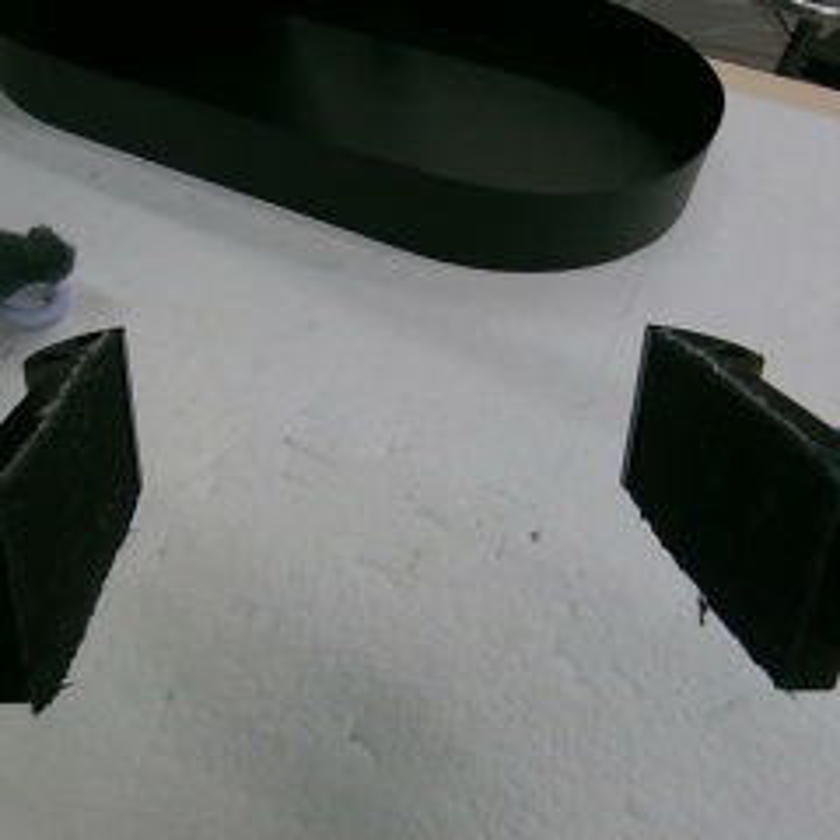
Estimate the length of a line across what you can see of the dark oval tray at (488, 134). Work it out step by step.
Actual span ≈ 22.7 cm
Opposite edges: (82, 134), (712, 134)
Apparent span = 712 - 82 = 630 px
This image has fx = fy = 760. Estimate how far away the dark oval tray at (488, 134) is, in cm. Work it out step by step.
Distance = focal length × actual span / apparent span = 760 × 22.7 / 630 = 27.4 cm
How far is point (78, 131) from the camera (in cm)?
28.3
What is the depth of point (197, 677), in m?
0.155
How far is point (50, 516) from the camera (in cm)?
8.3
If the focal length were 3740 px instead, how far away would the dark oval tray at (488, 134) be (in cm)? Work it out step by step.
Distance = focal length × actual span / apparent span = 3740 × 22.7 / 630 = 134.8 cm
